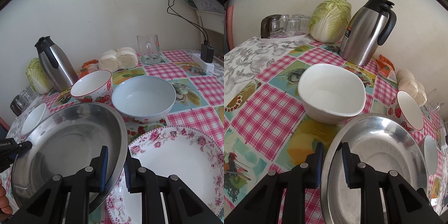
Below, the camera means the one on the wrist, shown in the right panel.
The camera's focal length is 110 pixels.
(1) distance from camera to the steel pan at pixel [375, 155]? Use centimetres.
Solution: Somewhere near 16.3 centimetres.
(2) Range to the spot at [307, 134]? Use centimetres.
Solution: Somewhere near 17.5 centimetres.
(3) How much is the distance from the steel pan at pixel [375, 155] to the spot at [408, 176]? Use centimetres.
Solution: Somewhere around 11.3 centimetres.
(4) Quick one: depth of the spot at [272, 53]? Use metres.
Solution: 0.264 metres, roughly.
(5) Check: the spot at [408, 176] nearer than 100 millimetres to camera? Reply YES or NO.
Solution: NO
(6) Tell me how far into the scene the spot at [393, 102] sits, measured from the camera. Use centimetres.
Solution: 22.6 centimetres.
